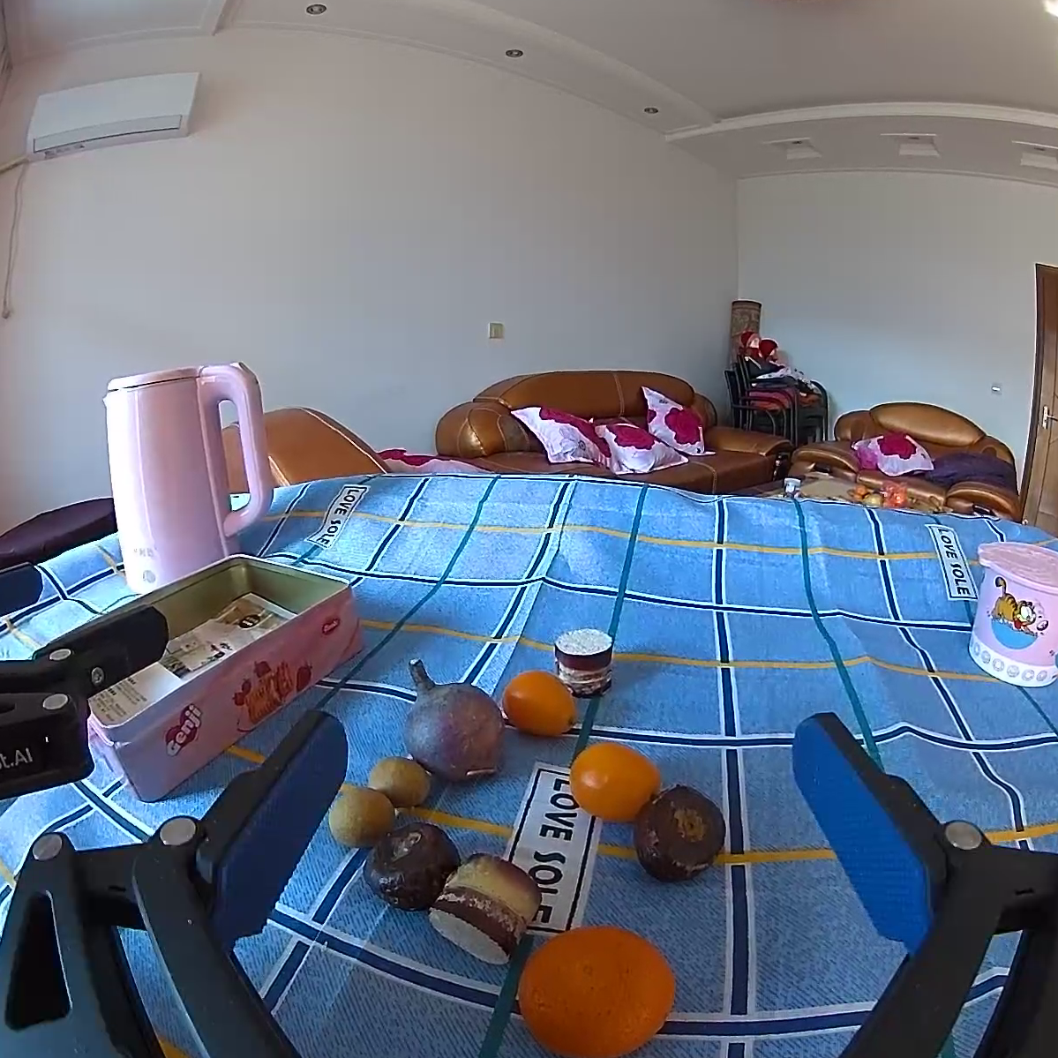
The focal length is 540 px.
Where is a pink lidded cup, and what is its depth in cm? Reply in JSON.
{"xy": [1030, 614], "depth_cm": 27.0}
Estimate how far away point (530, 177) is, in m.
2.620
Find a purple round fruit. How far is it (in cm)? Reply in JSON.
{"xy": [453, 733], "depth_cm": 22.6}
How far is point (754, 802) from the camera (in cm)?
22.3
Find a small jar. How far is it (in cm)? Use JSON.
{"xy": [584, 661], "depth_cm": 30.4}
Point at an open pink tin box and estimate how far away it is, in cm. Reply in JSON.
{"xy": [244, 658], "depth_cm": 25.8}
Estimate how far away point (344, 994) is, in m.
0.128
